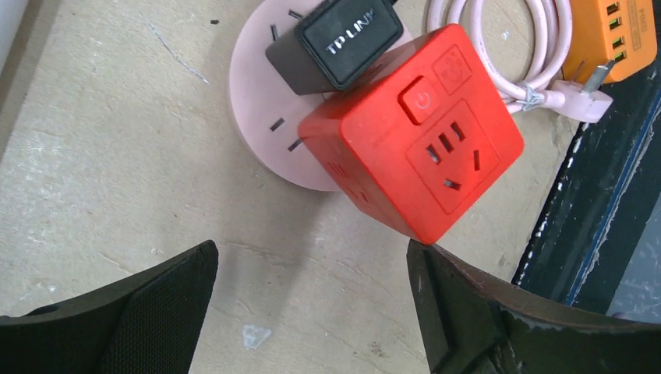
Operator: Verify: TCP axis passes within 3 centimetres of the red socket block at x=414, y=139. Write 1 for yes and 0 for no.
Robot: 0
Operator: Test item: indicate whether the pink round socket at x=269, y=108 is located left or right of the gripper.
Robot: Left.
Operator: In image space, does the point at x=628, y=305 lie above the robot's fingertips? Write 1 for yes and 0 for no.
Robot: 0.
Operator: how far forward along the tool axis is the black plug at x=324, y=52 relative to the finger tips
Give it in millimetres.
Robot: 26 millimetres.
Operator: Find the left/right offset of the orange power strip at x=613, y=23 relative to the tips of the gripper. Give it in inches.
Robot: Right by 7.5 inches.
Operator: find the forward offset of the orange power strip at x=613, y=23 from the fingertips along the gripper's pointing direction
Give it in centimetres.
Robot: 14.3 centimetres.
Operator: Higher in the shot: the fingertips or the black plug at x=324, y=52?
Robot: The black plug at x=324, y=52.
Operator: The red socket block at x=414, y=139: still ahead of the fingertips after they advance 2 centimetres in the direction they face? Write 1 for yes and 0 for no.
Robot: 0
